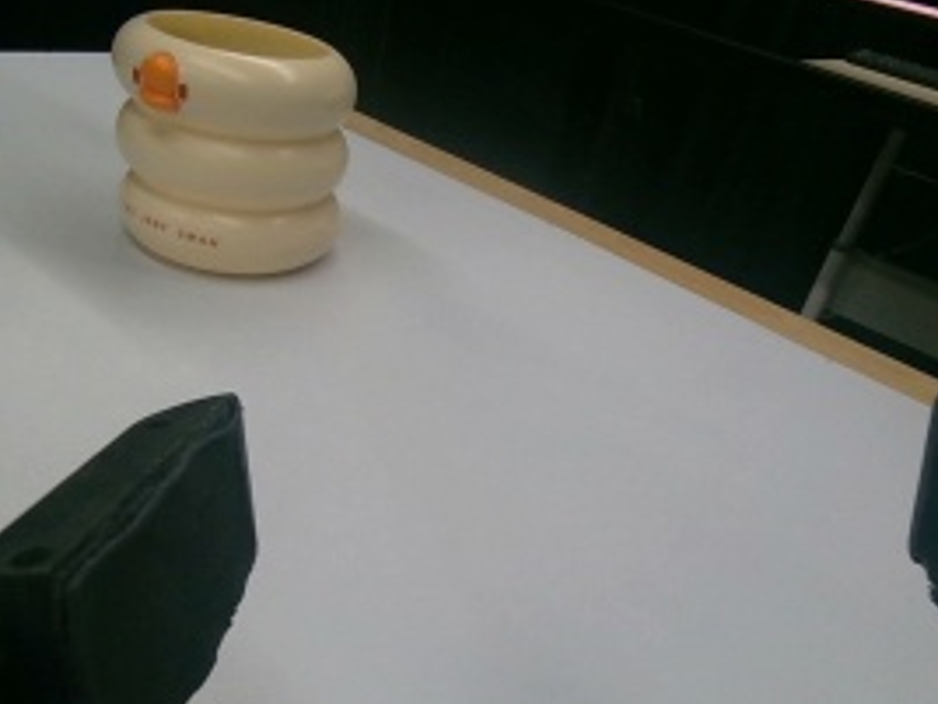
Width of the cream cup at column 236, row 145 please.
9.8 centimeters

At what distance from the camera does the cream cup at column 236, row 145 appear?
I'd say 32.1 centimeters.

